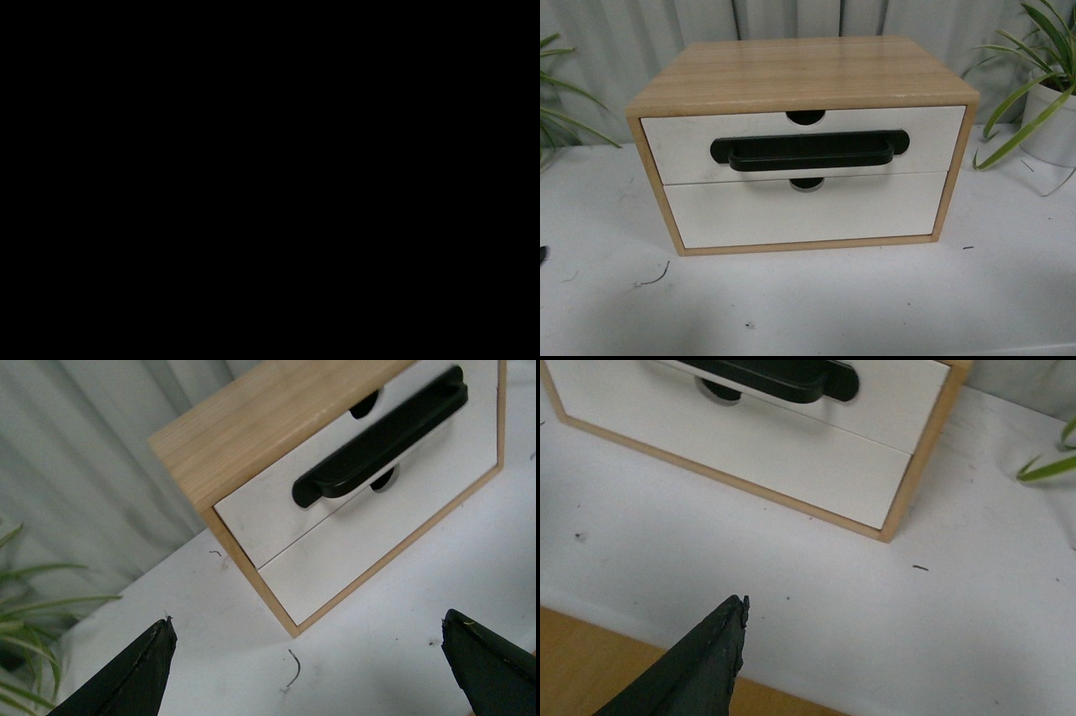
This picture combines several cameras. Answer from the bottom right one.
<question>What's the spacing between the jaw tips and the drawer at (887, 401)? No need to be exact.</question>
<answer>The drawer at (887, 401) is 22 cm away.</answer>
